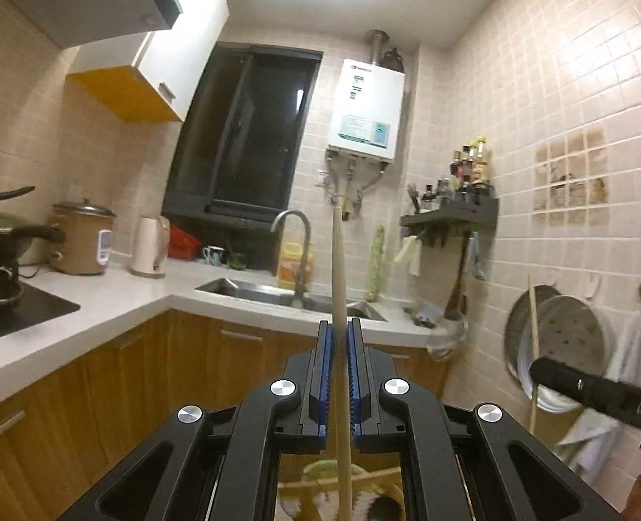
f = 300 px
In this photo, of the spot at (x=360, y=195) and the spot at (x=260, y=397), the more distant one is the spot at (x=360, y=195).
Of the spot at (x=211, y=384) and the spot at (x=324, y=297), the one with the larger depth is the spot at (x=324, y=297).
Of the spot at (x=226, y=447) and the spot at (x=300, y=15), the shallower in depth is the spot at (x=226, y=447).
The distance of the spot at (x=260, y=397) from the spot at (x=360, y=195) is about 1481 millimeters.
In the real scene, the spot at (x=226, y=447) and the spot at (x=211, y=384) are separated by 1024 millimeters, point to point.
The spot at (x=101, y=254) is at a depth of 842 millimeters.
